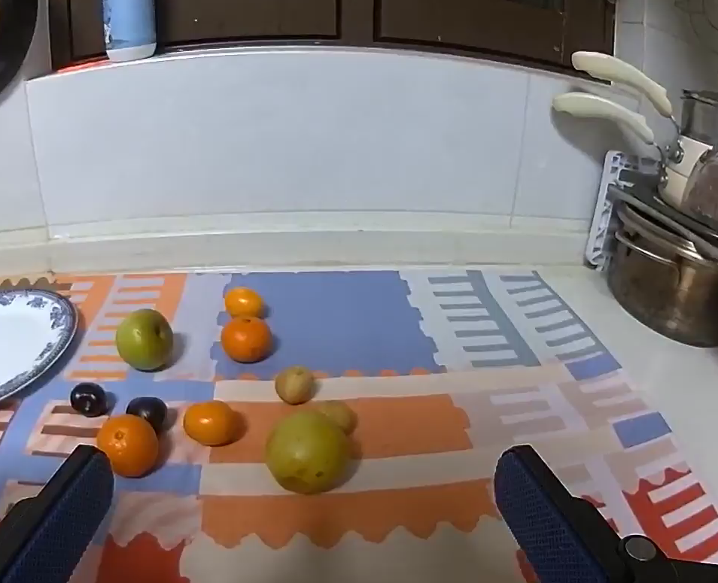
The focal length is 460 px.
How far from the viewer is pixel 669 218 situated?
42.4cm

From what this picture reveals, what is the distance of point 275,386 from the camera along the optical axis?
34.7 centimetres

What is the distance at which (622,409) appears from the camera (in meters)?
0.335

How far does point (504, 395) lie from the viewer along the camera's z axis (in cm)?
35.6

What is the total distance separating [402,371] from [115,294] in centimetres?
31.4

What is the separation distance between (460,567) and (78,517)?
0.213 meters

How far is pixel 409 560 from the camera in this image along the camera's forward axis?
0.733 feet

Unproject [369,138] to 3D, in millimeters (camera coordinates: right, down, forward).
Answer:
(15, -170, 499)

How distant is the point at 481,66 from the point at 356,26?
0.506ft

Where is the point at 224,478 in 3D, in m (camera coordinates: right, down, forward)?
(-0.082, 0.116, 0.263)

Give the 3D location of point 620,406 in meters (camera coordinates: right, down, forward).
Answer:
(0.224, 0.093, 0.340)

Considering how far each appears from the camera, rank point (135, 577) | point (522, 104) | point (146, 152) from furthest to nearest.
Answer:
point (522, 104), point (146, 152), point (135, 577)

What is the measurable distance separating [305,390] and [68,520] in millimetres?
255

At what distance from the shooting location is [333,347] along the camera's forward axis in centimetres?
40.1

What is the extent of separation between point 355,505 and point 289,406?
0.099 meters

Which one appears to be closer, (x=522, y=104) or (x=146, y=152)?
(x=146, y=152)

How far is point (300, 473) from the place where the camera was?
0.791 ft

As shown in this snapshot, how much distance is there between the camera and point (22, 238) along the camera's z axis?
473 millimetres

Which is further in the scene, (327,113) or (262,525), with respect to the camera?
(327,113)

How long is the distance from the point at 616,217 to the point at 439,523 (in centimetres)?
46.8

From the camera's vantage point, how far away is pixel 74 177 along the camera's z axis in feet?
1.498

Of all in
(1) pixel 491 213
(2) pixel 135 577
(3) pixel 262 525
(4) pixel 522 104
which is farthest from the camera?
(1) pixel 491 213

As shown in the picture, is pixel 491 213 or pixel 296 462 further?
pixel 491 213
